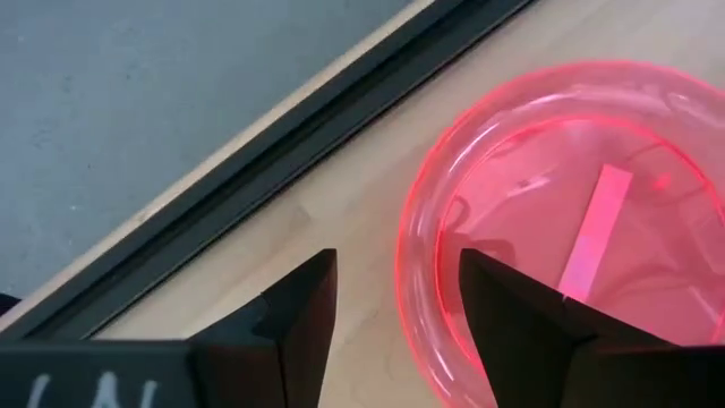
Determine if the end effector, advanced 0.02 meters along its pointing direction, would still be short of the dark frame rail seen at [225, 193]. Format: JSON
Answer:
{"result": true}
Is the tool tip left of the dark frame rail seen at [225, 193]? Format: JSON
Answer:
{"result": false}
